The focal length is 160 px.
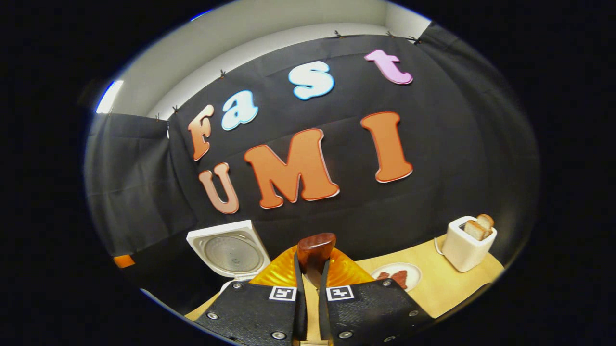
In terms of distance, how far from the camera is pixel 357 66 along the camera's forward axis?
1.680ft

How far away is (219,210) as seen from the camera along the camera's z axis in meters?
0.81

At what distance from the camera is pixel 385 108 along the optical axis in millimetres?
521

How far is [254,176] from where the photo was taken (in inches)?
27.07

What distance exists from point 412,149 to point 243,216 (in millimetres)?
882

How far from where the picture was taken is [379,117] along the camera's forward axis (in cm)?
53.3

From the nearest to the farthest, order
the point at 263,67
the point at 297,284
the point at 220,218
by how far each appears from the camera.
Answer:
the point at 297,284
the point at 263,67
the point at 220,218

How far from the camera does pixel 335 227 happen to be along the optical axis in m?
0.64

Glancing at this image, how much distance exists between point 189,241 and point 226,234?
14.1 cm

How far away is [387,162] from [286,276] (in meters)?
0.59

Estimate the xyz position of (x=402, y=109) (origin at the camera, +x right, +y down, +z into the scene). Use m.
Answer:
(0.390, -0.316, 0.503)

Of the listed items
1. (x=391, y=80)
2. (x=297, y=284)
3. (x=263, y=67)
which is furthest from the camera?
(x=263, y=67)

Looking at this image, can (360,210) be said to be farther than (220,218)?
No

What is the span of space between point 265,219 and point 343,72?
87.5cm

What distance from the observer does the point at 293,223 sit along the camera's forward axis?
2.223 ft

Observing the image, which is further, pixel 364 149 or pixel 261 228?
pixel 261 228

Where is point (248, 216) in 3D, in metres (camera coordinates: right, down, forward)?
(-0.316, 0.234, 0.739)

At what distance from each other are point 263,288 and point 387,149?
2.036 feet

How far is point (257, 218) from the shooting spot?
2.380ft

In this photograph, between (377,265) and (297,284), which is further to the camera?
(377,265)

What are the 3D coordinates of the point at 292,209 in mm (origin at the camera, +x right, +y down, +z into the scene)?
(-72, 165, 667)

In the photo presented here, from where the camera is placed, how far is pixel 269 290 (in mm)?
61

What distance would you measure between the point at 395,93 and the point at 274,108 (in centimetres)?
54.9
